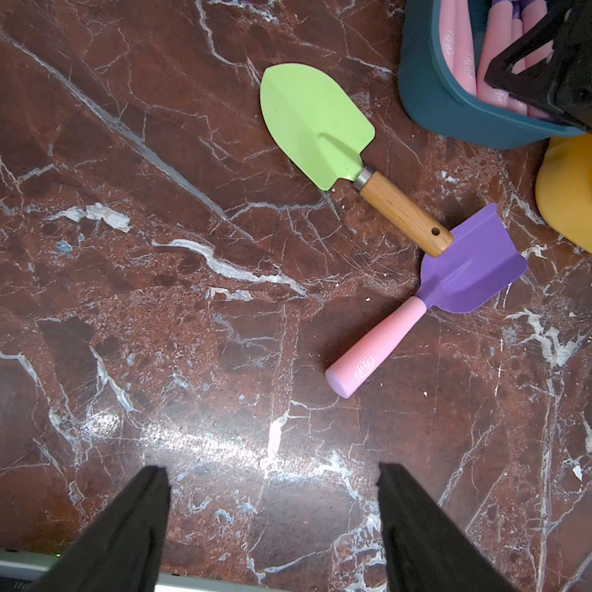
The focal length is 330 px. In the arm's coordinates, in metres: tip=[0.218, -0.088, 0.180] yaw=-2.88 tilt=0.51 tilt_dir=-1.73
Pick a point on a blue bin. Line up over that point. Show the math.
Blue bin: pixel (439, 105)
Going straight down, the gripper lands at: (224, 361)
Gap right in the picture ≈ 0.159 m
Gap up in the picture ≈ 0.182 m
Picture right, in the arm's axes = (cos(yaw), sin(yaw)) = (cos(-2.88), sin(-2.88)) = (-0.966, -0.259)
Picture up, in the arm's axes = (-sin(yaw), cos(yaw)) = (0.259, -0.966)
Move = gap right * picture right + gap up * picture up = 0.159 * (-0.966, -0.259) + 0.182 * (0.259, -0.966) = (-0.106, -0.217) m
Goal = tip + move = (0.218, -0.088) + (-0.106, -0.217) = (0.112, -0.305) m
Distance to move = sqrt((-0.106)^2 + (-0.217)^2) = 0.242 m
Lined up before moving (within 0.02 m)? 0.242 >= 0.02, so no
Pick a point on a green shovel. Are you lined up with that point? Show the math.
Green shovel: pixel (317, 126)
Going straight down, the gripper lands at: (224, 361)
Gap right in the picture ≈ 0.078 m
Gap up in the picture ≈ 0.178 m
Picture right, in the arm's axes = (cos(yaw), sin(yaw)) = (cos(-2.88), sin(-2.88)) = (-0.966, -0.259)
Picture up, in the arm's axes = (-sin(yaw), cos(yaw)) = (0.259, -0.966)
Move = gap right * picture right + gap up * picture up = 0.078 * (-0.966, -0.259) + 0.178 * (0.259, -0.966) = (-0.029, -0.192) m
Goal = tip + move = (0.218, -0.088) + (-0.029, -0.192) = (0.189, -0.280) m
Distance to move = sqrt((-0.029)^2 + (-0.192)^2) = 0.194 m
Lined up (within 0.02 m)? 0.194 >= 0.02, so no
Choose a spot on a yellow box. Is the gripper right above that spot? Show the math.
Yellow box: pixel (574, 202)
Going straight down, the gripper lands at: (224, 361)
Gap right in the picture ≈ 0.288 m
Gap up in the picture ≈ 0.120 m
Picture right, in the arm's axes = (cos(yaw), sin(yaw)) = (cos(-2.88), sin(-2.88)) = (-0.966, -0.259)
Picture up, in the arm's axes = (-sin(yaw), cos(yaw)) = (0.259, -0.966)
Move = gap right * picture right + gap up * picture up = 0.288 * (-0.966, -0.259) + 0.120 * (0.259, -0.966) = (-0.247, -0.191) m
Goal = tip + move = (0.218, -0.088) + (-0.247, -0.191) = (-0.029, -0.279) m
Distance to move = sqrt((-0.247)^2 + (-0.191)^2) = 0.312 m
Lined up (within 0.02 m)? 0.312 >= 0.02, so no
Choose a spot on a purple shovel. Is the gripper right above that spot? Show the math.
Purple shovel: pixel (465, 276)
Going straight down, the gripper lands at: (224, 361)
Gap right in the picture ≈ 0.214 m
Gap up in the picture ≈ 0.063 m
Picture right, in the arm's axes = (cos(yaw), sin(yaw)) = (cos(-2.88), sin(-2.88)) = (-0.966, -0.259)
Picture up, in the arm's axes = (-sin(yaw), cos(yaw)) = (0.259, -0.966)
Move = gap right * picture right + gap up * picture up = 0.214 * (-0.966, -0.259) + 0.063 * (0.259, -0.966) = (-0.190, -0.116) m
Goal = tip + move = (0.218, -0.088) + (-0.190, -0.116) = (0.028, -0.204) m
Distance to move = sqrt((-0.190)^2 + (-0.116)^2) = 0.223 m
Lined up (within 0.02 m)? 0.223 >= 0.02, so no
